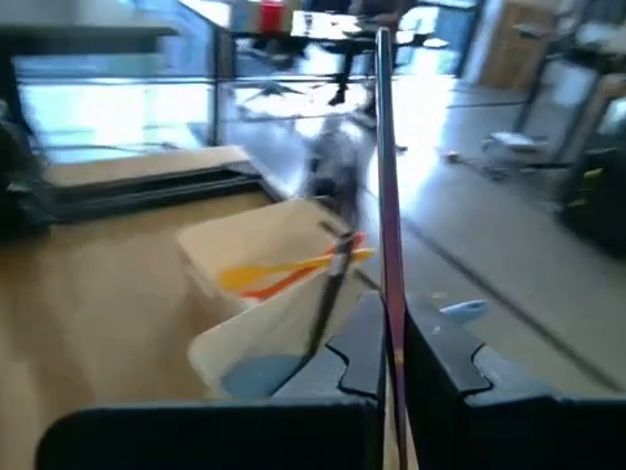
Seen from the camera, point column 248, row 392 lies at a depth of 0.4 meters.
Measured from the camera, point column 183, row 48 sits behind point column 303, row 33 by 0.9 meters.
In camera coordinates, point column 34, row 253 has a depth of 0.6 meters.
Point column 226, row 54 and point column 248, row 98 differ in depth, and the closer of them is point column 226, row 54.
The distance between the lens and point column 271, row 144 is 2.9 meters.
